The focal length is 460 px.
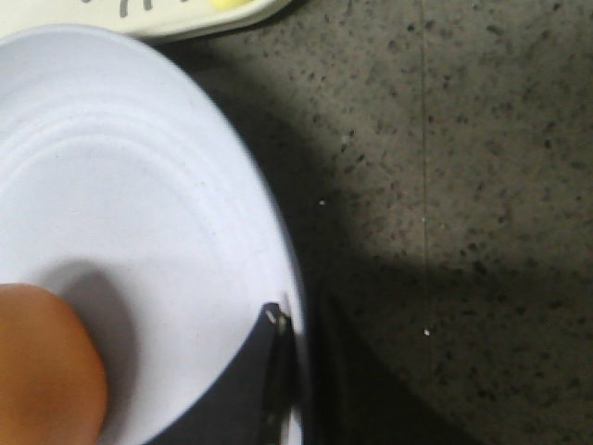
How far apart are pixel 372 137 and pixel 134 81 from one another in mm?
78

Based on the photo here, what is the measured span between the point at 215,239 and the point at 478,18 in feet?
0.322

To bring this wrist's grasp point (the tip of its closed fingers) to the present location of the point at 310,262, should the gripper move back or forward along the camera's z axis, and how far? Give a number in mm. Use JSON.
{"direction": "forward", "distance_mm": 22}

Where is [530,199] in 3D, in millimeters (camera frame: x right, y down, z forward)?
(59, -3, 115)

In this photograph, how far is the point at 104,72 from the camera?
6.08 inches

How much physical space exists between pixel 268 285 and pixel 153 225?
5.6 centimetres

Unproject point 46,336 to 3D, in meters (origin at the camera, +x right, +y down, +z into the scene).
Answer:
(-0.076, 0.038, 0.141)

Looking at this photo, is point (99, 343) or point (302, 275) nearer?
point (302, 275)

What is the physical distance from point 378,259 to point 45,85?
5.39 inches

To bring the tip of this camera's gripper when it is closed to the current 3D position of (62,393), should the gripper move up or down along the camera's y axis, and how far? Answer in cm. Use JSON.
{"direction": "down", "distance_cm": 2.1}

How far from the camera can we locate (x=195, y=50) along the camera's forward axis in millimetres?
163

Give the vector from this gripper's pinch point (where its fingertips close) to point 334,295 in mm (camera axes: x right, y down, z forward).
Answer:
(9, -7, 18)

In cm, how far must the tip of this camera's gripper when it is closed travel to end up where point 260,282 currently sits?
2.1

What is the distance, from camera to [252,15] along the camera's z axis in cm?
14.1

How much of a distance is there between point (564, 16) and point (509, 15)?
0.013 metres

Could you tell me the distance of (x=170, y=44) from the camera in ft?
0.553

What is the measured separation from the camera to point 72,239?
178 millimetres

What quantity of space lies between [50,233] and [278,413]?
0.491ft

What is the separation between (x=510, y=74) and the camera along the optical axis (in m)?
0.120

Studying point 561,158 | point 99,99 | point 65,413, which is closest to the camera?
point 561,158

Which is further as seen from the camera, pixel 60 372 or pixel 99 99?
pixel 99 99

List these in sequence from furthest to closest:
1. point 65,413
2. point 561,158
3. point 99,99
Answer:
point 99,99 > point 65,413 > point 561,158

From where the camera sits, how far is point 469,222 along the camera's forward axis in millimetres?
121

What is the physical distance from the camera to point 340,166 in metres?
0.137

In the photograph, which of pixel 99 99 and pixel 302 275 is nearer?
pixel 302 275

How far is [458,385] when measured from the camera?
0.119 m

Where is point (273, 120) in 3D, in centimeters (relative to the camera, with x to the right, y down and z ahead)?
(-0.6, -3.0, 14.8)
